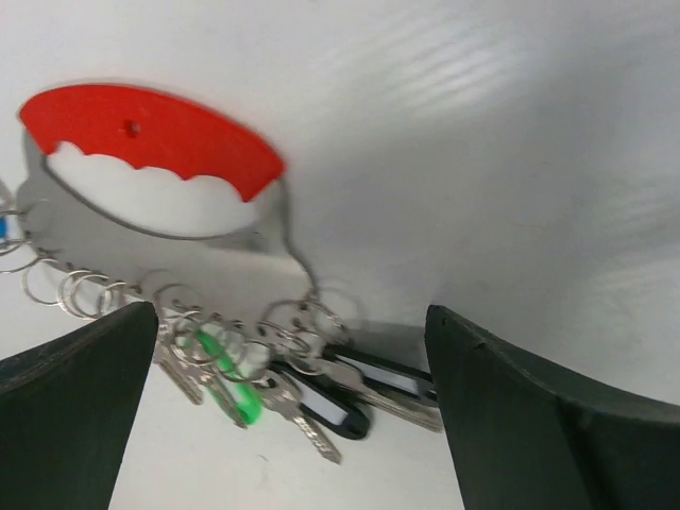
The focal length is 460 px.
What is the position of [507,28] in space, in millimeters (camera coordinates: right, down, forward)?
(40, -55, 115)

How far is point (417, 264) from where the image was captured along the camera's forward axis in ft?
0.479

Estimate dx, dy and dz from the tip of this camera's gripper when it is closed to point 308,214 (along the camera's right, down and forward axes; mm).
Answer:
(6, -32, 4)

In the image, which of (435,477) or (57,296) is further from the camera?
(57,296)

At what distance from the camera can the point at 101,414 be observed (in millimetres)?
106

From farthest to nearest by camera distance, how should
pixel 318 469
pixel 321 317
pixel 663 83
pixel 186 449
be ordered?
pixel 186 449
pixel 318 469
pixel 321 317
pixel 663 83

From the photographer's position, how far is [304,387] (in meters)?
0.180

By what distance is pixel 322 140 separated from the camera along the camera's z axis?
0.141 metres

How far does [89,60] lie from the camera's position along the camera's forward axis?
15.8cm

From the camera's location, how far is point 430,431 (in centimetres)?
16.9

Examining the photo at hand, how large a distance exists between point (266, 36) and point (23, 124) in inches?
4.61

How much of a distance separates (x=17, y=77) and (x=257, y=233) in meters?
0.117

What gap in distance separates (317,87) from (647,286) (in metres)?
0.105

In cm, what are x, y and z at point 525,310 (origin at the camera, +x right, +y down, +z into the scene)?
(5.5, 1.7, 14.0)

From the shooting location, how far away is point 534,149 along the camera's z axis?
0.123m

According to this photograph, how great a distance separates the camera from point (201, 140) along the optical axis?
0.500 feet

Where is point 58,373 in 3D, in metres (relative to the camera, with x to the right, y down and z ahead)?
(-0.056, 0.024, 0.087)

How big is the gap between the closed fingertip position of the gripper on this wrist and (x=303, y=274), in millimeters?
18

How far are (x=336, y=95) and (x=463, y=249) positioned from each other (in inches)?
2.31

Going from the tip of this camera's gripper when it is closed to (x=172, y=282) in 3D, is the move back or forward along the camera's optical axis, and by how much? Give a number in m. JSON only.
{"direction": "forward", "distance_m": 0.036}

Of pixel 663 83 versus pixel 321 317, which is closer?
pixel 663 83

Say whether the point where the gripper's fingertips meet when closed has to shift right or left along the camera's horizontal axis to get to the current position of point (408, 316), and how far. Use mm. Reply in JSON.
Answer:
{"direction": "right", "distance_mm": 39}

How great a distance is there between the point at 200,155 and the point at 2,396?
10.2 centimetres

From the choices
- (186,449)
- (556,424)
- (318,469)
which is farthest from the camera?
(186,449)

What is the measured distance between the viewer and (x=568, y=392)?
80mm

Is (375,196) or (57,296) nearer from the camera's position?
(375,196)

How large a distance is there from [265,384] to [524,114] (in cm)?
13.7
